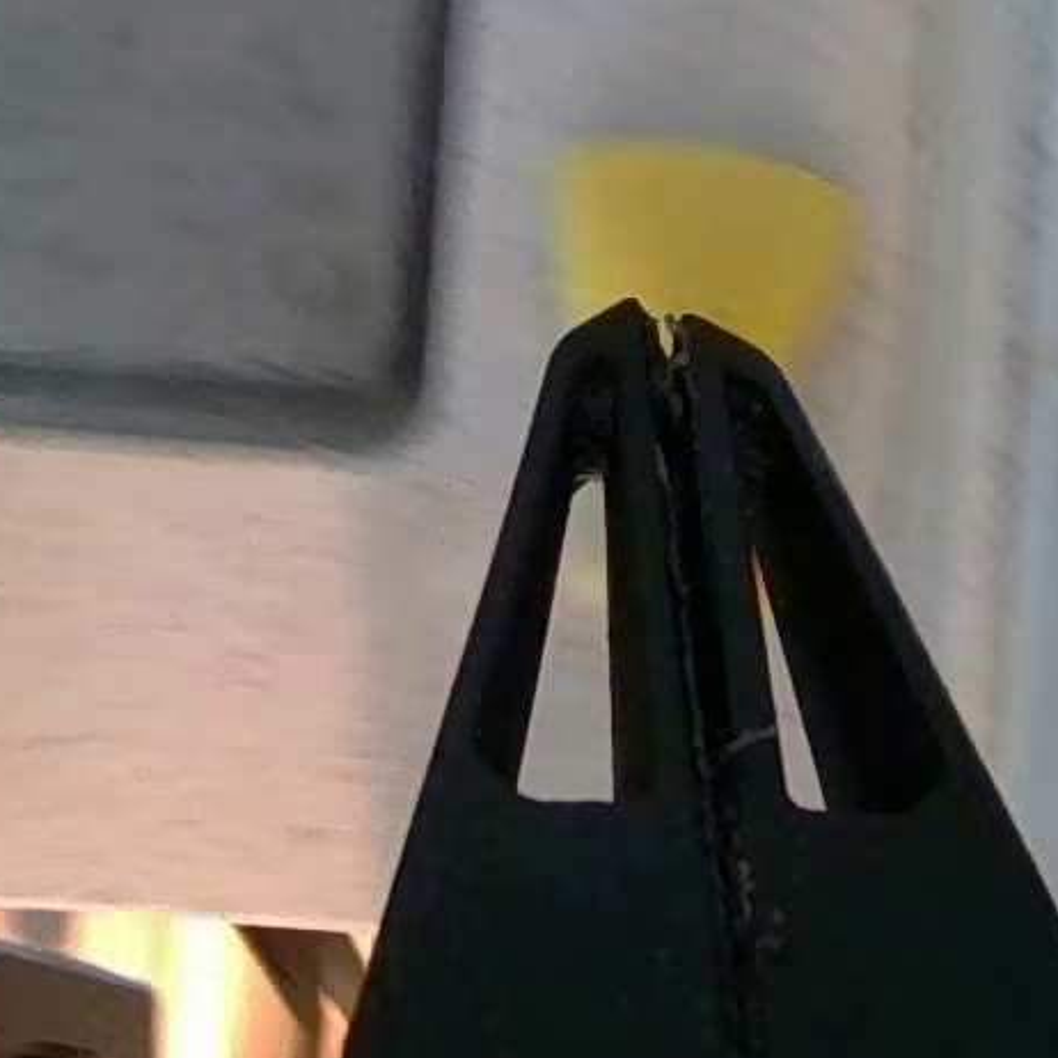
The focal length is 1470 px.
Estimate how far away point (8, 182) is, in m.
0.54
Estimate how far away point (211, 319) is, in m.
0.54
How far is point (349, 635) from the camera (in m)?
0.32
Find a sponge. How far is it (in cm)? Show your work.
Position in the image: (708, 241)
Edges: (552, 207), (853, 288)
Size in the image = sqrt((853 - 552)^2 + (288 - 207)^2) = 312 px
Real size ≈ 6.8 cm
Distance from the camera = focal length * real size / size in the image = 1470 * 6.8 / 312 = 32.0 cm
